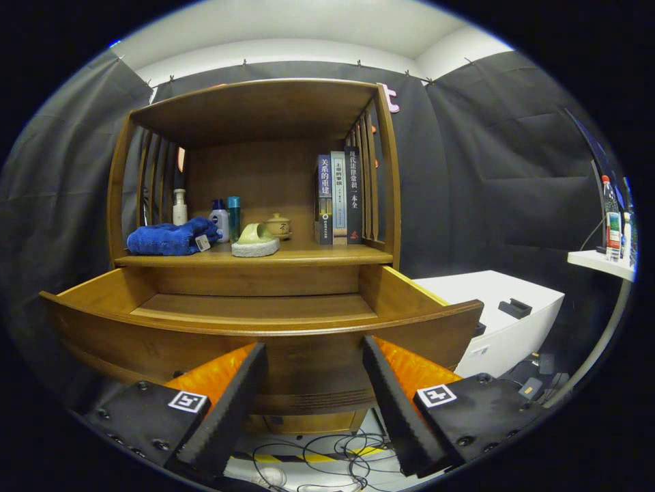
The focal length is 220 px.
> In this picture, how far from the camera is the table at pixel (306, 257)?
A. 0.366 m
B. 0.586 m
A.
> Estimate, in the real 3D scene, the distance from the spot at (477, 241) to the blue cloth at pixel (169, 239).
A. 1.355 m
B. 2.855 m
A.
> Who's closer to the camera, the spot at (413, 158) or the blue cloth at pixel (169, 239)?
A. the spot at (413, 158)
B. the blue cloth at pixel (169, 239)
B.
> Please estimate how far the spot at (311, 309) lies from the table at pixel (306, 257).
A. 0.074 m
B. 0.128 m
B.
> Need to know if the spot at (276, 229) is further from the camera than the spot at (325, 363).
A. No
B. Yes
B.
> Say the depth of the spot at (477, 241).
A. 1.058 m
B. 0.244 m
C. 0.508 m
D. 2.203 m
A.
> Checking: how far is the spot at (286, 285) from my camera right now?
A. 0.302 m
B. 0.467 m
B.
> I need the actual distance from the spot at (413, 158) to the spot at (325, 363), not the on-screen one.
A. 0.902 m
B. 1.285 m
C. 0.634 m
B.
